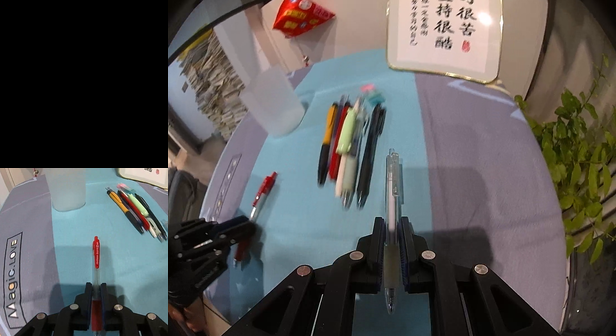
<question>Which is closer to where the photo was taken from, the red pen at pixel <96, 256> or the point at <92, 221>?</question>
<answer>The red pen at pixel <96, 256>.</answer>
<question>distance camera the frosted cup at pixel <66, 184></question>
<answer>0.146 m.</answer>
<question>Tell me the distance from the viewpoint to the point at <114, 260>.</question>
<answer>0.142 m.</answer>
